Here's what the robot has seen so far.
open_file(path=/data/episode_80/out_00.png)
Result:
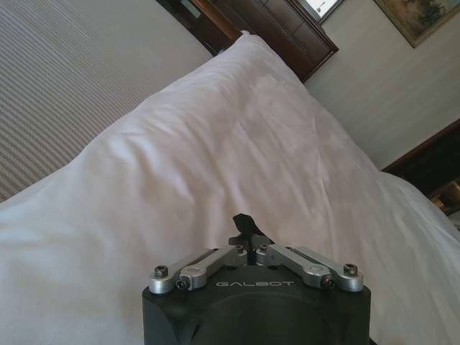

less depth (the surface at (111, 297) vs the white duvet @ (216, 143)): The surface at (111, 297).
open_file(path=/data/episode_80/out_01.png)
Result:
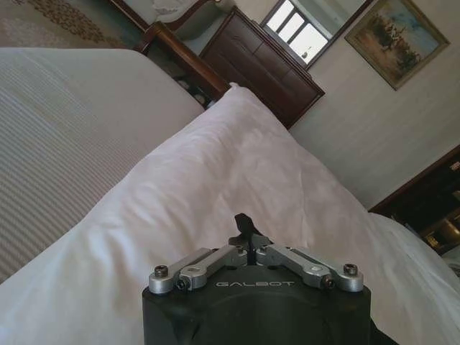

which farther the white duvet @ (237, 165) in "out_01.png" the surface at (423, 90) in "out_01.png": The surface at (423, 90) in "out_01.png".
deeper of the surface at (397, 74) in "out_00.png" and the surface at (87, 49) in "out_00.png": The surface at (397, 74) in "out_00.png".
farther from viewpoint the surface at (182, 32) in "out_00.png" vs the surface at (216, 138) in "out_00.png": The surface at (182, 32) in "out_00.png".
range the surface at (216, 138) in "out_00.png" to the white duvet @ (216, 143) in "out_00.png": 1.1 centimetres.
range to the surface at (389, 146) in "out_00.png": 336.5 centimetres.
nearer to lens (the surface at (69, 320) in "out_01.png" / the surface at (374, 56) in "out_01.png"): The surface at (69, 320) in "out_01.png".
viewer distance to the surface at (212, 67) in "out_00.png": 76.8 centimetres.
